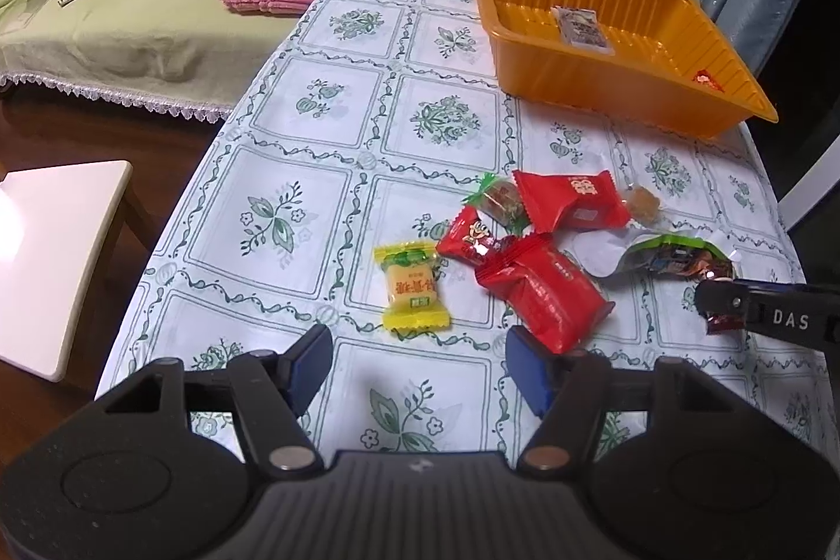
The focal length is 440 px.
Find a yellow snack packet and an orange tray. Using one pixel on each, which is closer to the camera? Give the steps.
Yellow snack packet: at (407, 265), depth ~ 21.6 cm
Orange tray: at (657, 30), depth ~ 40.8 cm
Depths: 21.6 < 40.8
Answer: yellow snack packet
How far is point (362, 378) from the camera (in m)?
0.191
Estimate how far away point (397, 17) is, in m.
0.358
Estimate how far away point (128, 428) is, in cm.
5.8
